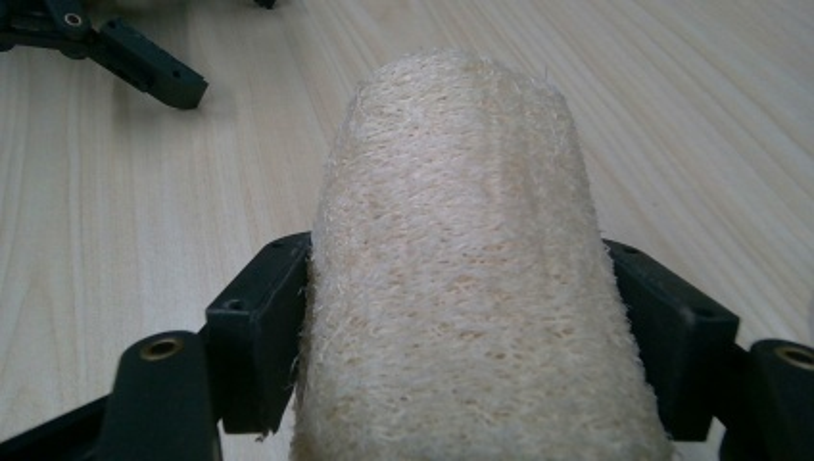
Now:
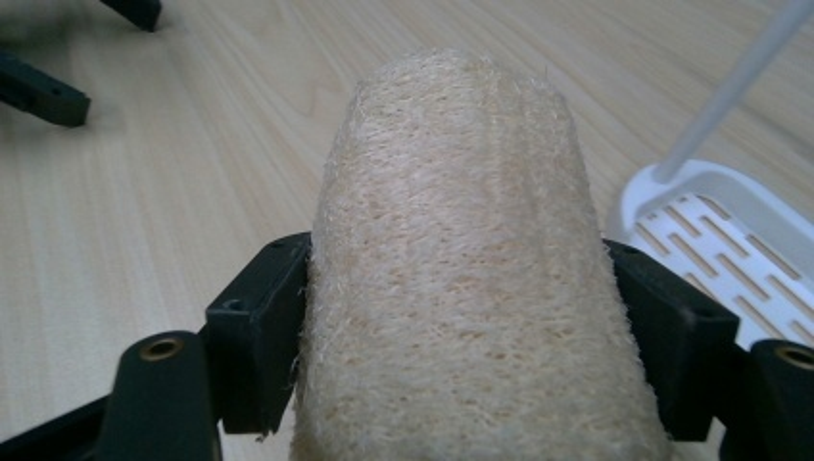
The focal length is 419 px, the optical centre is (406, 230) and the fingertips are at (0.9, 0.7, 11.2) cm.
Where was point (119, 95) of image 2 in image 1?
[233, 76]
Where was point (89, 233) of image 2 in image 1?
[194, 233]
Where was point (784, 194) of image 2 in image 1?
out of view
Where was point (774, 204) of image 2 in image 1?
out of view
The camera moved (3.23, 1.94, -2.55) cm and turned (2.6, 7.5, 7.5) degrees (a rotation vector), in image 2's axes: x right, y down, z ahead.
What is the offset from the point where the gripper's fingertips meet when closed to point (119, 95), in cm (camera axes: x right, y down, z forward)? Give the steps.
Same point in image 1: (233, 76)
Lens distortion: small
Corrected for the turn = (233, 76) rotated by (-2.6, -7.5, -7.5) degrees = (149, 116)
Parallax in x = 149 - 119 = 30 px
Pixels from centre = 149 - 406 = -257 px
Depth = (focal length × move right - pixels from centre × move ahead) / parallax = (419 × 3.23 - (-257) × (-2.55)) / 30 = (1353.37 - 655.35) / 30 = 698.02 / 30 = 23.3 cm
Right of the camera ≈ -16.1 cm
Down from the camera ≈ -7.6 cm
From the fingertips = (right, down, depth) - fingertips = (-16.1, -7.6, 23.3) - (0.9, 0.7, 11.2) = (-17.0, -8.3, 12.1) cm
Would closing now pinch that exact spot? no
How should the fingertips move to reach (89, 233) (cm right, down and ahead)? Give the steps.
Same point in image 1: (194, 233)
Lens distortion: small
Corrected for the turn = (194, 233) rotated by (-2.6, -7.5, -7.5) degrees = (123, 287)
Parallax in y = 287 - 233 = 54 px
Pixels from centre = 287 - 230 = 57 px
Depth = (focal length × move down - pixels from centre × move ahead) / parallax = (419 × 1.94 - 57 × (-2.55)) / 54 = (812.86 - (-145.35)) / 54 = 958.21 / 54 = 17.7 cm
Right of the camera ≈ -13.6 cm
Down from the camera ≈ 0.1 cm
From the fingertips = (right, down, depth) - fingertips = (-13.6, 0.1, 17.7) - (0.9, 0.7, 11.2) = (-14.5, -0.6, 6.5) cm
Would closing now pinch that exact spot? no
